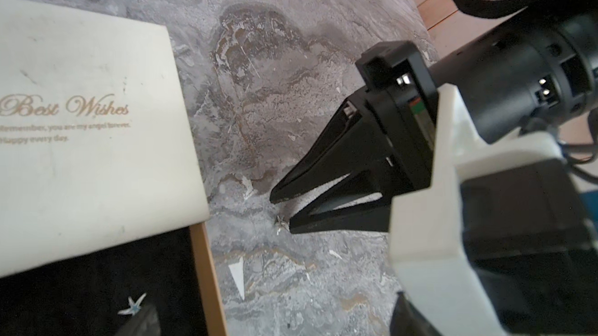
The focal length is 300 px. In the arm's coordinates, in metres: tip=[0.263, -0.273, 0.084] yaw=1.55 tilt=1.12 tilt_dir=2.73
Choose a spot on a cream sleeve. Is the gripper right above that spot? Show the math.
Cream sleeve: at (29, 126)
Spot straight below the gripper: (214, 315)
Gap right in the image ≈ -0.078 m
Gap up in the image ≈ 0.050 m
Image right, in the arm's axes = (cos(yaw), sin(yaw)) = (cos(1.55), sin(1.55)) = (0.021, 1.000)
Image up, in the arm's axes = (-sin(yaw), cos(yaw)) = (-1.000, 0.021)
Move = gap right × image right + gap up × image up = -0.078 × (0.021, 1.000) + 0.050 × (-1.000, 0.021) = (-0.052, -0.077) m
Goal = tip + move = (0.263, -0.273) + (-0.052, -0.077) = (0.211, -0.350) m
Length of the move = √((-0.052)² + (-0.077)²) = 0.093 m
Lined up (within 0.02 m)? 0.093 ≥ 0.02, so no
